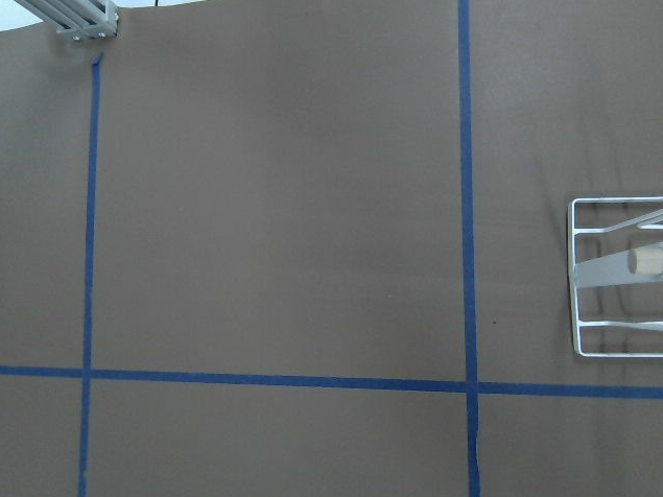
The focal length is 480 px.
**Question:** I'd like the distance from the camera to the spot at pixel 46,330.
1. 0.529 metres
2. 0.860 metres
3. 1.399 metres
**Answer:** 1

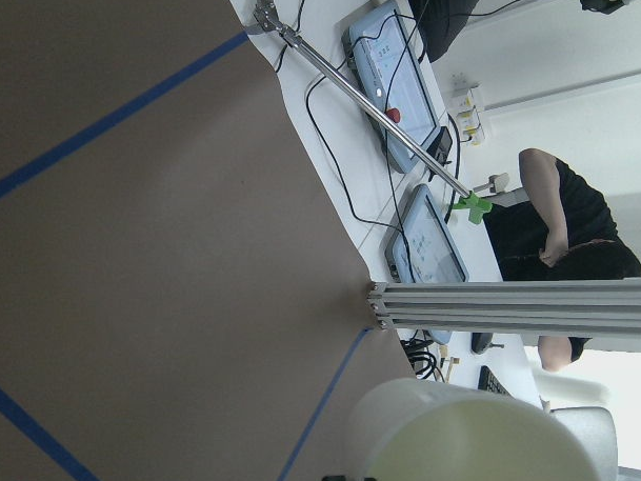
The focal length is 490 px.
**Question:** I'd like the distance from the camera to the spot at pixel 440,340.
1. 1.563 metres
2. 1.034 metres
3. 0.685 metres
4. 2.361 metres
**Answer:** 2

